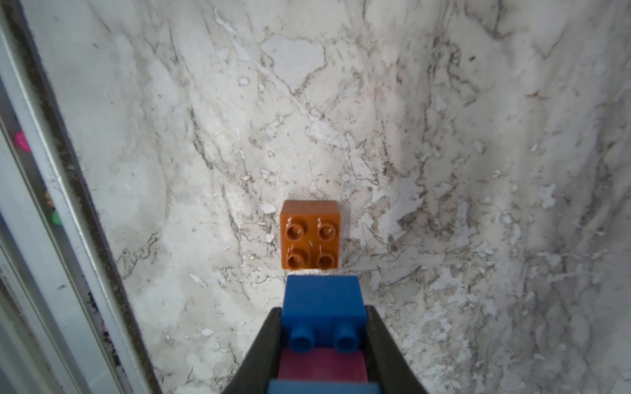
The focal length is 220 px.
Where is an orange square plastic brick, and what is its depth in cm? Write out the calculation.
Position in the image: (310, 235)
Edges: (280, 235), (339, 235)
Apparent size = 339 - 280 = 59 px
Real size ≈ 3.1 cm
Distance = focal length · real size / apparent size = 220 · 3.1 / 59 = 11.6 cm
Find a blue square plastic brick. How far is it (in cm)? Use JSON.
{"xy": [324, 293], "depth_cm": 8.7}
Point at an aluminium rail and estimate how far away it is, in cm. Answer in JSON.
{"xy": [68, 190], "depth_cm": 12.3}
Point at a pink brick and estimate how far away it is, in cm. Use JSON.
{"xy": [320, 364], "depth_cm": 7.4}
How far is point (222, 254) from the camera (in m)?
0.141
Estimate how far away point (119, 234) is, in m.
0.134
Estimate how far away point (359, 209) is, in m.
0.135
